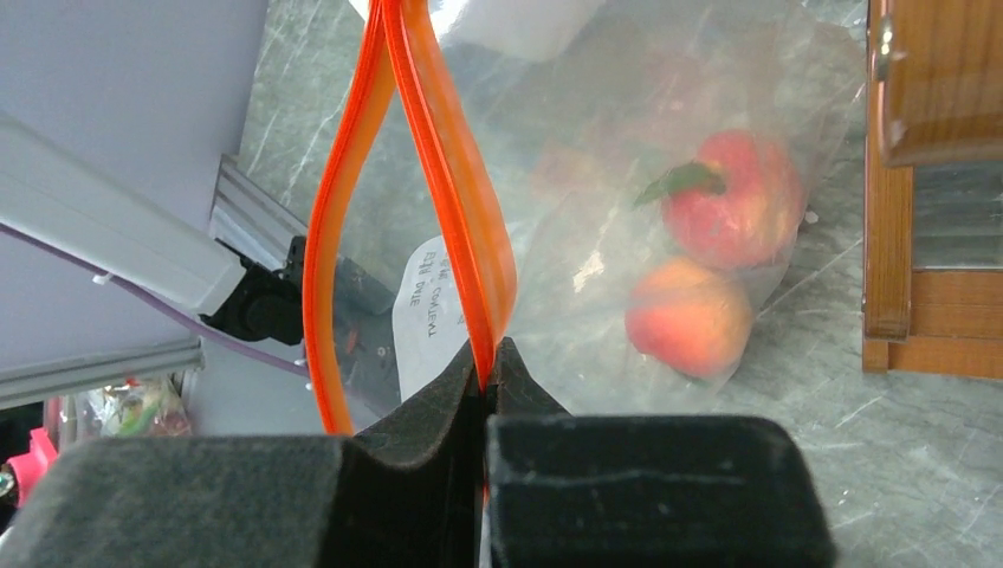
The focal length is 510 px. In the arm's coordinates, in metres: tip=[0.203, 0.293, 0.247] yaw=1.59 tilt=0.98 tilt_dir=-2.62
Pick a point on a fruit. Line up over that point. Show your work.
Fruit: at (687, 320)
Where the gripper would land: (707, 294)
Offset right in the image ≈ 0.003 m
Offset up in the image ≈ -0.012 m
Image right, in the arm's axes = (cos(yaw), sin(yaw)) = (cos(1.59), sin(1.59)) = (-0.019, 1.000)
Image up, in the arm's axes = (-sin(yaw), cos(yaw)) = (-1.000, -0.019)
Move = offset right × image right + offset up × image up = 0.003 × (-0.019, 1.000) + (-0.012) × (-1.000, -0.019) = (0.012, 0.003) m
Target = tip + move = (0.203, 0.293) + (0.012, 0.003) = (0.215, 0.296) m
Length of the move = √(0.012² + 0.003²) = 0.012 m
Lined up to begin with (within 0.02 m)? 0.012 < 0.02, so yes
